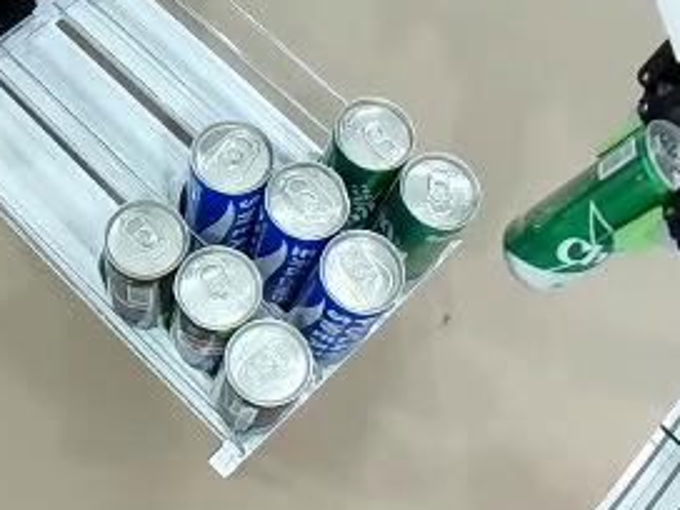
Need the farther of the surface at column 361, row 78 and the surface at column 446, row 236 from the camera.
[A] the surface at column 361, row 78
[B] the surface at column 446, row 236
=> [A]
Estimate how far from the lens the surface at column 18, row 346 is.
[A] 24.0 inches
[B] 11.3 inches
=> [A]
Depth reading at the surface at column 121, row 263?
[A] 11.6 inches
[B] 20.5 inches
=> [B]
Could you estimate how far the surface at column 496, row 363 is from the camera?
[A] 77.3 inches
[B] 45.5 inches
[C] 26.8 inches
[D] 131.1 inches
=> [C]
